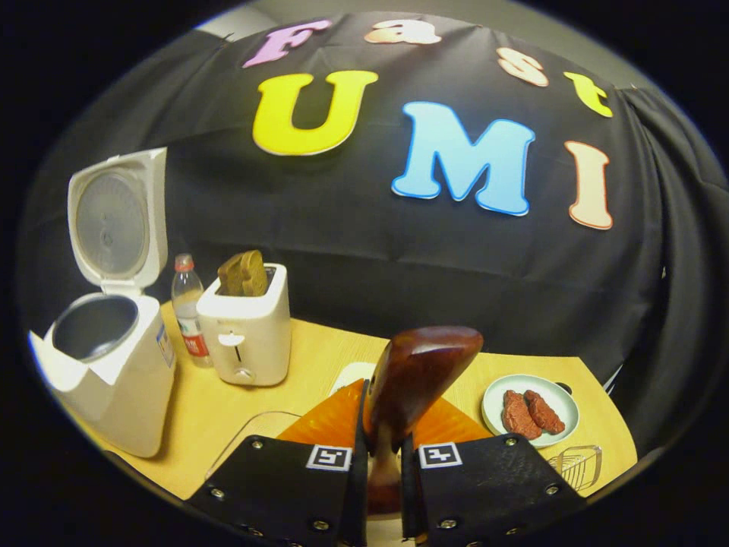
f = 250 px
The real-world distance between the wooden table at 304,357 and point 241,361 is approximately 15.6 centimetres.
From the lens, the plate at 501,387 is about 34.3 centimetres away.
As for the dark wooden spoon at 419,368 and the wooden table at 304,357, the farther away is the wooden table.
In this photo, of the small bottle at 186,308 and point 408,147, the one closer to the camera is the small bottle at 186,308.
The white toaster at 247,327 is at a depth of 27.0 centimetres.
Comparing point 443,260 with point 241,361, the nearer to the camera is point 241,361.
